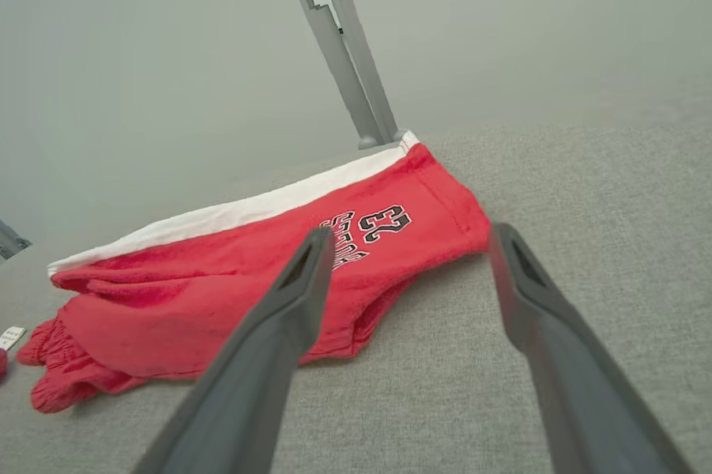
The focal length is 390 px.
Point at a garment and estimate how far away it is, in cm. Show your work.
Position in the image: (167, 284)
Endpoints: (40, 364), (481, 209)
Apparent size = √((481 − 40)² + (364 − 209)²) = 467 px
Actual size ≈ 29.5 cm
Distance from the camera = focal length × actual size / apparent size = 390 × 29.5 / 467 = 24.6 cm
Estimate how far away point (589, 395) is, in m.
0.063
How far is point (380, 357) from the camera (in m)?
0.199
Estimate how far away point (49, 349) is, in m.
0.243
